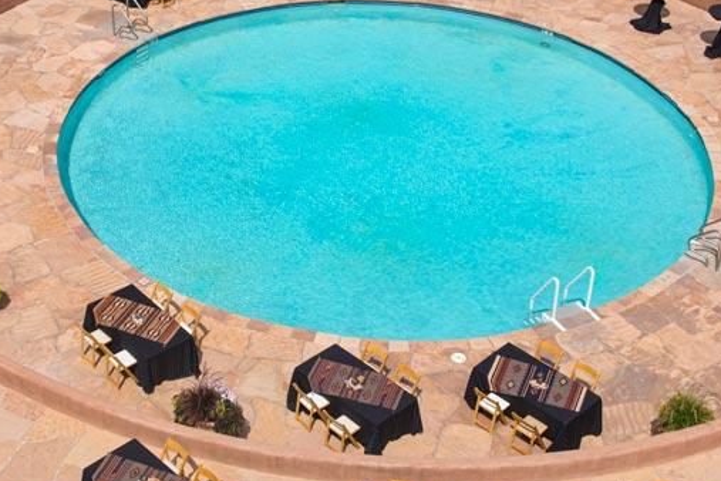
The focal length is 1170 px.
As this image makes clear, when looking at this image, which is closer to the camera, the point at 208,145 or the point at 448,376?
the point at 448,376

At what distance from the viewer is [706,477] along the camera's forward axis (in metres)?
16.0

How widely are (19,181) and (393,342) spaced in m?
7.85

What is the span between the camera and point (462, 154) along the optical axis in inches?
938

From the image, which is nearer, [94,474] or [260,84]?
[94,474]

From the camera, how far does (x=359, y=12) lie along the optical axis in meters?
28.5

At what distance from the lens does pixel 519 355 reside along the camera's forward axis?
17.5 m

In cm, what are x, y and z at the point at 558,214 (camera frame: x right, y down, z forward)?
(367, -49, 2235)

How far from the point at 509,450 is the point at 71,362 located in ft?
21.4

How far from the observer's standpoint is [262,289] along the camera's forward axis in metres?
19.7

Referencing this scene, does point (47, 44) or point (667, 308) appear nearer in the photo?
point (667, 308)

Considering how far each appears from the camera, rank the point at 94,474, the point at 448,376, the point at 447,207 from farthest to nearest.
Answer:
the point at 447,207, the point at 448,376, the point at 94,474

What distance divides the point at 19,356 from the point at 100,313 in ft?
4.67

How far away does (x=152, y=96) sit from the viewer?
81.7ft

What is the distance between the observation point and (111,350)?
16.9 metres

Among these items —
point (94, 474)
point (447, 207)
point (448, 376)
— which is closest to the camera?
point (94, 474)

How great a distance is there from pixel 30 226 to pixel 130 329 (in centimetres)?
415

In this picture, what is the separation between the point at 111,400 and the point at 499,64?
544 inches

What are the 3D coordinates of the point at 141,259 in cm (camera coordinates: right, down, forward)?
(-386, 34, 2038)

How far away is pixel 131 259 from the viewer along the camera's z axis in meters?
20.4

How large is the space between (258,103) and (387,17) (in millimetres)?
5094

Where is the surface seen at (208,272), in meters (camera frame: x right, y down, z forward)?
(-2.63, 0.55, 20.06)

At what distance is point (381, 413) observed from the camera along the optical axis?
1603cm
